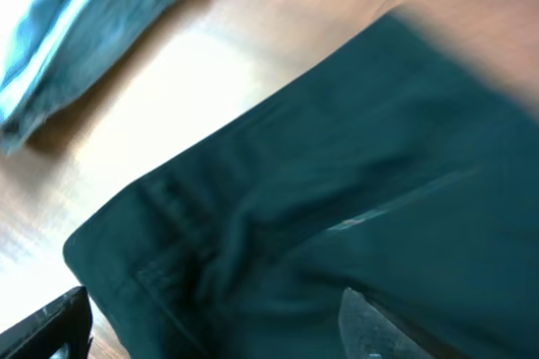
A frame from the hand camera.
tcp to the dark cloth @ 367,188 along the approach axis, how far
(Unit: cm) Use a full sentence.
Along the tool axis, the dark cloth @ 367,188 sits beyond the tool tip by 10.8 centimeters.

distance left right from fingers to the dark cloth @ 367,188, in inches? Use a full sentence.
The side-to-side move that centers the gripper on the dark cloth @ 367,188 is 3.4 inches to the right.

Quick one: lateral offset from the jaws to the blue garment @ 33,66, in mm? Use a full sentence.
The left/right displacement of the blue garment @ 33,66 relative to the tool tip is 137 millimeters to the left.

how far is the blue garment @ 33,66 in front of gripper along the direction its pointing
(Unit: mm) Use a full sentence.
The approach depth from the fingertips to the blue garment @ 33,66 is about 174 millimeters.

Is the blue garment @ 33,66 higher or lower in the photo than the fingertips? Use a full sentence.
In the photo, the blue garment @ 33,66 appears higher than the fingertips.

